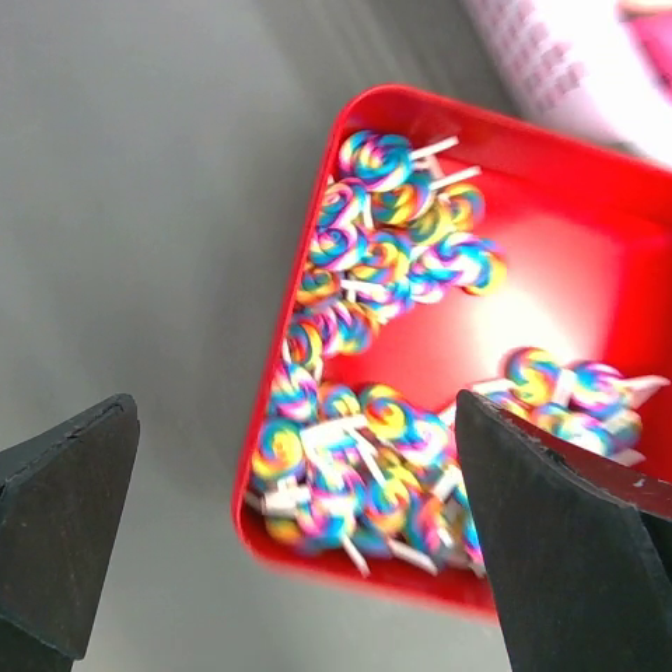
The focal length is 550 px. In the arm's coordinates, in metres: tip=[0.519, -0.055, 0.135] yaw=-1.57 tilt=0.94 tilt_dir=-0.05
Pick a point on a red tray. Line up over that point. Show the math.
Red tray: at (613, 244)
Spot straight below the gripper: (286, 395)
Offset right in the image ≈ 0.160 m
Offset up in the image ≈ 0.070 m
Image right, in the arm's axes = (cos(yaw), sin(yaw)) = (cos(-1.57), sin(-1.57)) = (0.001, -1.000)
Image up, in the arm's axes = (-sin(yaw), cos(yaw)) = (1.000, 0.001)
Move = offset right * image right + offset up * image up = 0.160 * (0.001, -1.000) + 0.070 * (1.000, 0.001) = (0.070, -0.160) m
Goal = tip + move = (0.519, -0.055) + (0.070, -0.160) = (0.589, -0.215) m
Length of the move = sqrt(0.070^2 + (-0.160)^2) = 0.175 m
Lined up before the move (within 0.02 m)? 0.175 >= 0.02, so no
